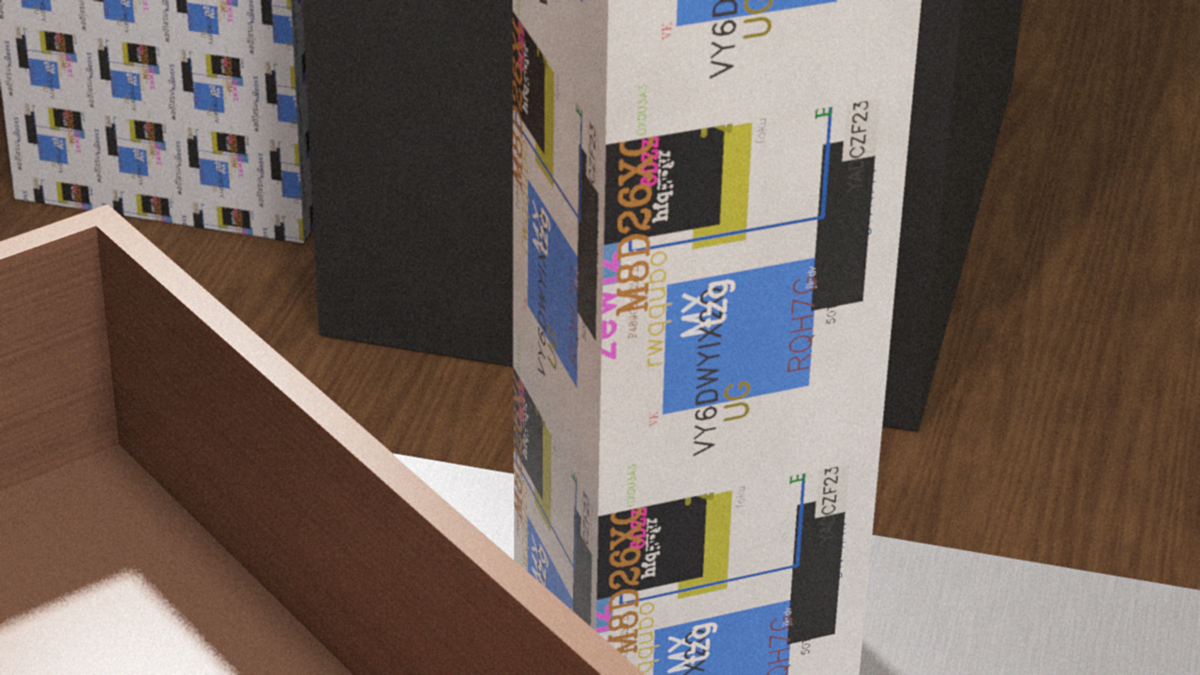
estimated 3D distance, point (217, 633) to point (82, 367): 9.1cm
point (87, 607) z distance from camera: 71.1cm
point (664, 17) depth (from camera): 56.2cm
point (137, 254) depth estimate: 71.7cm
